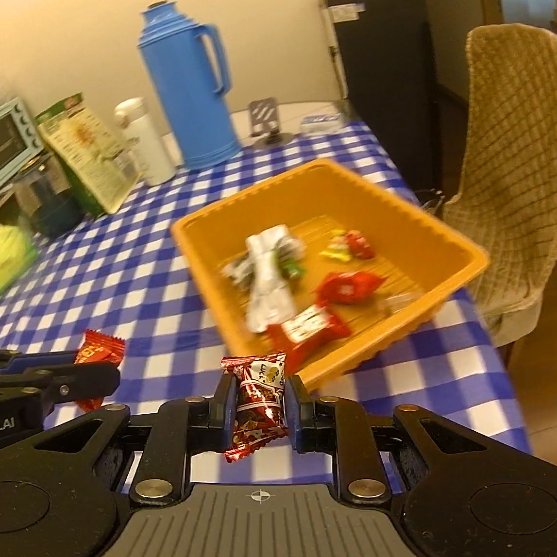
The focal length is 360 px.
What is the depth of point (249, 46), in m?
1.102
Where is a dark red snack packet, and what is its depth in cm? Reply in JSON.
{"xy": [258, 405], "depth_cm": 13.2}
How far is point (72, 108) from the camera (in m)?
0.642
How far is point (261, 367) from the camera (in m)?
0.146
